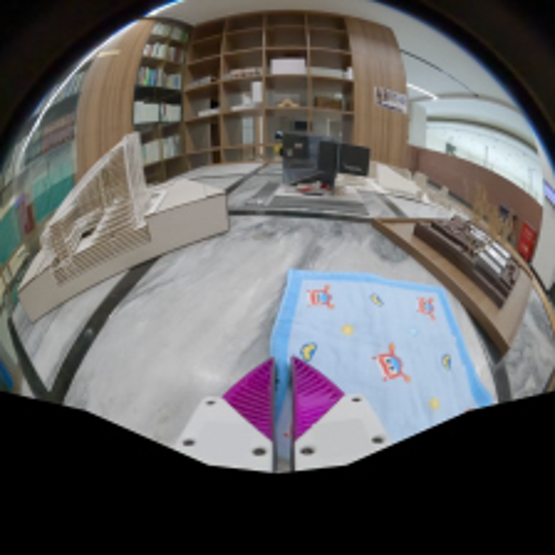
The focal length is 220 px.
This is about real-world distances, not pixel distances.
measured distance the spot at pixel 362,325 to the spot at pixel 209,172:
1383 mm.
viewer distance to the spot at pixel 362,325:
237 mm.
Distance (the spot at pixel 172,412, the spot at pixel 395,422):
202 mm.
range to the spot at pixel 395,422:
137 mm.
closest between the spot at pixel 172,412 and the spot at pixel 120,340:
The spot at pixel 172,412.
